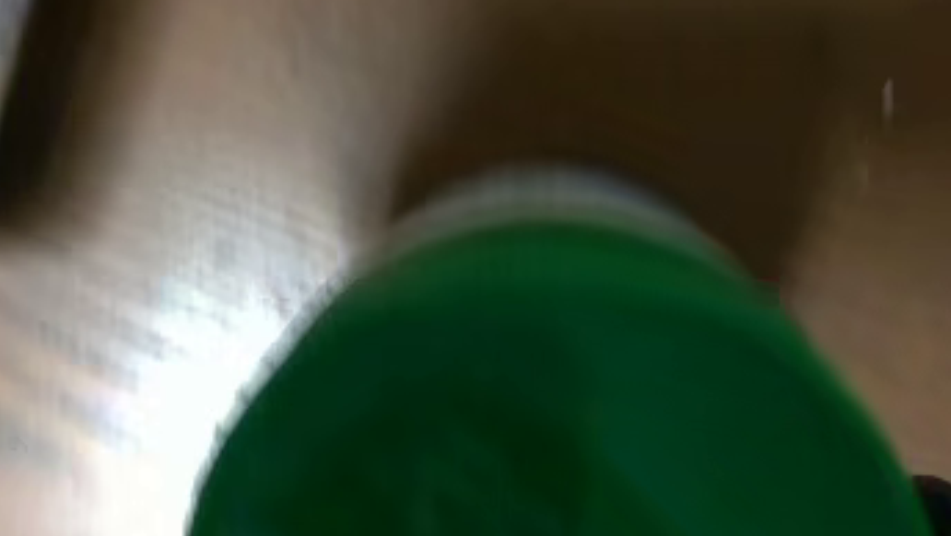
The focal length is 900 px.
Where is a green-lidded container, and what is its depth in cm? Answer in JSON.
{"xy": [565, 479], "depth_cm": 7.5}
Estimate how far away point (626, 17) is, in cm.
14.8
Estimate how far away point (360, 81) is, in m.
0.156
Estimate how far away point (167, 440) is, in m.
0.172
